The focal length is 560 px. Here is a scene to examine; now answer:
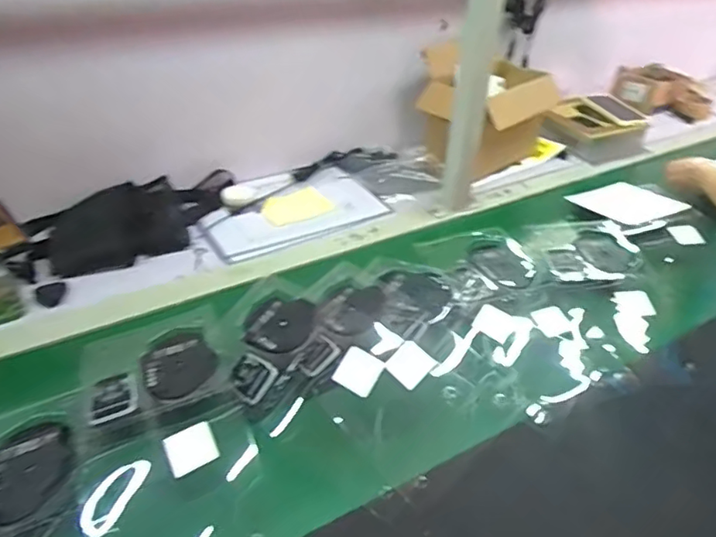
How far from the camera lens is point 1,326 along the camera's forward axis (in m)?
0.78

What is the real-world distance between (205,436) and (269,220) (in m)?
0.48

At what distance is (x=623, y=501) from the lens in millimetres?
532

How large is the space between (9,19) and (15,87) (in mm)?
123

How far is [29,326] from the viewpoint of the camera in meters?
0.79

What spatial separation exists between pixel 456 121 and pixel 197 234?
0.46 metres

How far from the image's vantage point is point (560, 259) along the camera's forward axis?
0.80m

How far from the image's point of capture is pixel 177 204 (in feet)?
3.24

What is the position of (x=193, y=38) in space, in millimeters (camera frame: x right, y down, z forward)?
(-270, -379, 932)

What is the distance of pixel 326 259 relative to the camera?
0.89m

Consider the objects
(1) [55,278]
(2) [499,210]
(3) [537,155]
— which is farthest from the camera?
(3) [537,155]

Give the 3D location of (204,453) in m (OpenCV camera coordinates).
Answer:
(-0.147, 0.178, 0.545)

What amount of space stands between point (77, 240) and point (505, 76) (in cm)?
84.1

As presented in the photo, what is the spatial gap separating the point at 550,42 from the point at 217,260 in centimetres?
82.5

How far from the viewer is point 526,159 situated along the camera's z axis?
114.1 cm

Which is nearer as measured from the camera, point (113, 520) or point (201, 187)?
point (113, 520)

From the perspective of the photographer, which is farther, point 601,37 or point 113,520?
point 601,37

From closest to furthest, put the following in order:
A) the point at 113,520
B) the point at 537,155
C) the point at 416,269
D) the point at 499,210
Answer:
1. the point at 113,520
2. the point at 416,269
3. the point at 499,210
4. the point at 537,155

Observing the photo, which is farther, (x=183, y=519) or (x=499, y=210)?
(x=499, y=210)

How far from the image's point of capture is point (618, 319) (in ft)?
2.34

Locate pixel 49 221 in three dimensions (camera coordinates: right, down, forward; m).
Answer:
(-0.521, -0.079, 0.974)

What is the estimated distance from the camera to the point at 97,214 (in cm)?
96.0

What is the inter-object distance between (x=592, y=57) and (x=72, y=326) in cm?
120.9
